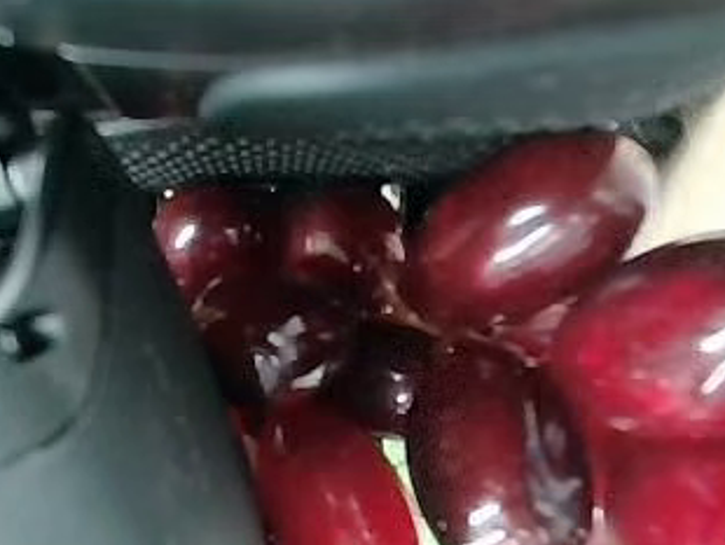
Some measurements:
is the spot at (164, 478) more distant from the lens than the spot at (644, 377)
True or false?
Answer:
false
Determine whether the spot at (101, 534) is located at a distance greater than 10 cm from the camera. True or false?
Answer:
false
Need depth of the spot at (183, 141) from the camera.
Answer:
about 6.8 cm
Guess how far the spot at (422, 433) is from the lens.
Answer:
about 8.9 cm
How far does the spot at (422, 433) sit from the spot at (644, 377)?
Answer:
about 2.5 cm
